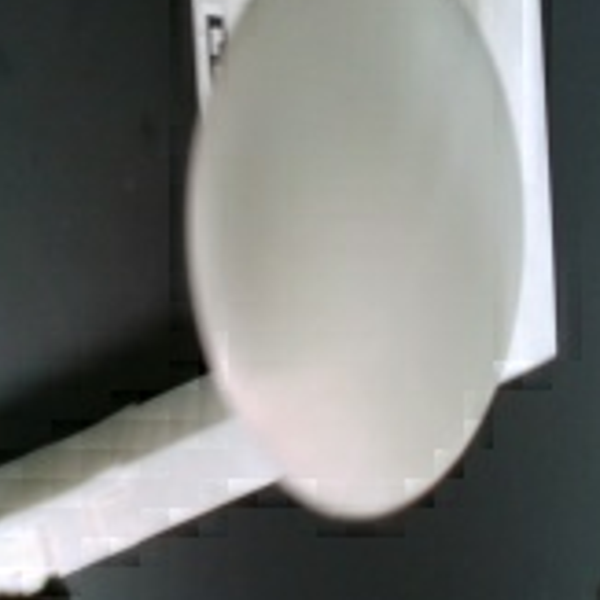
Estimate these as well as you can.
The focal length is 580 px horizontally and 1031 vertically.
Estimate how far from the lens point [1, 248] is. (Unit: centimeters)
approximately 23.6 centimeters

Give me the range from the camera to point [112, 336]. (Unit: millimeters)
approximately 247 millimeters

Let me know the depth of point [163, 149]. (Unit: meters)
approximately 0.230 meters

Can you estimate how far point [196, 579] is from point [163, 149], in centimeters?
approximately 11.8 centimeters

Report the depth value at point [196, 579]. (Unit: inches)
approximately 10.9 inches

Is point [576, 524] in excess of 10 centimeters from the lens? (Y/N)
Y

